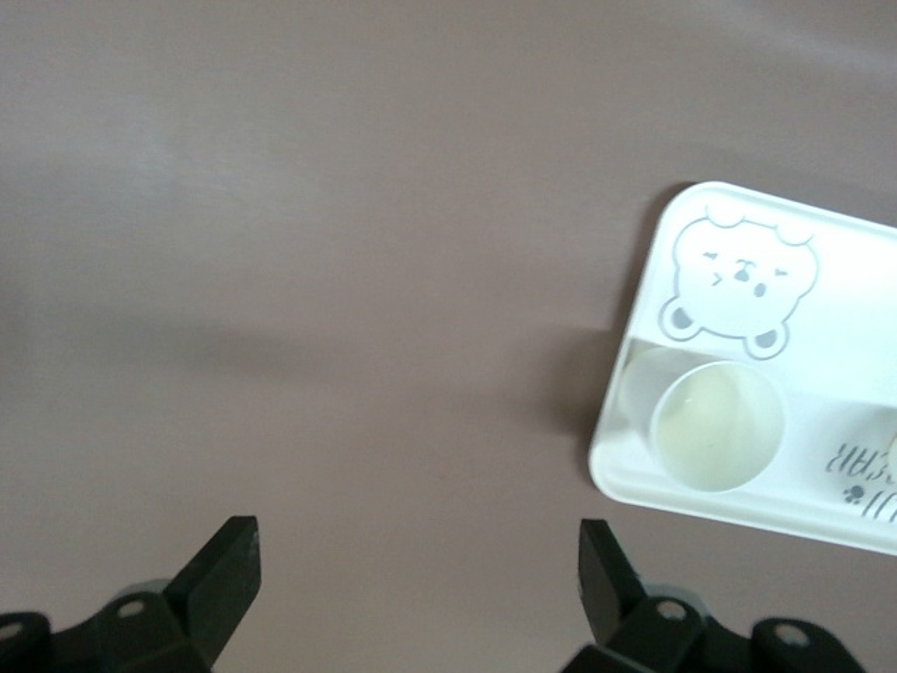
If you cut the photo in half but wanted to keep the cup, which half would you throw away, left or right?
Answer: left
Which edge of the photo, left or right, is the tray located at column 808, row 274 nearer to?
Answer: right
